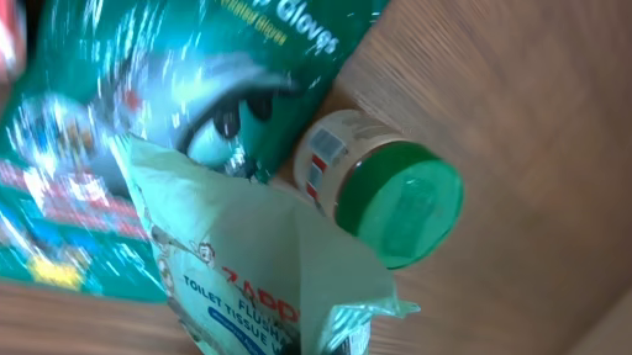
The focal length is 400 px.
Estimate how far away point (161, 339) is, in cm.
28.6
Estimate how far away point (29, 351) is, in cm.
24.6
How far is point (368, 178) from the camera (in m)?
0.191
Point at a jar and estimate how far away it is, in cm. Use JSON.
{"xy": [379, 184], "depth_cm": 18.8}
